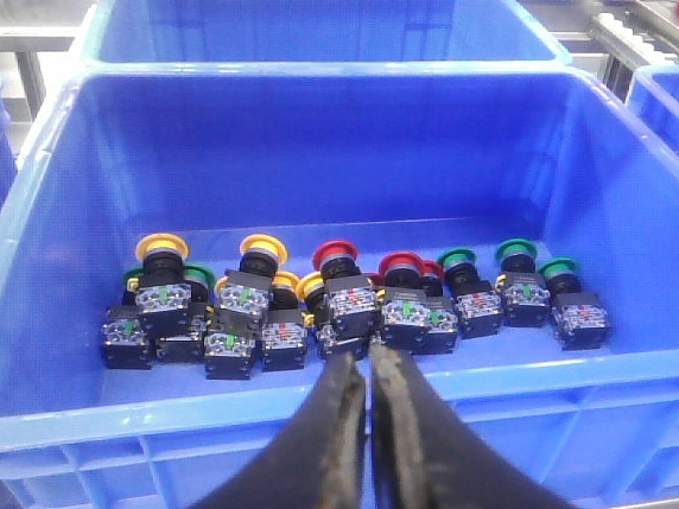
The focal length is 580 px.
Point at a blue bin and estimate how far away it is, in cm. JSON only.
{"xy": [129, 30], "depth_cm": 61.5}
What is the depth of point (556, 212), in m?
0.559
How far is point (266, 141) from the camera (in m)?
0.504
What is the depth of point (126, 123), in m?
0.470
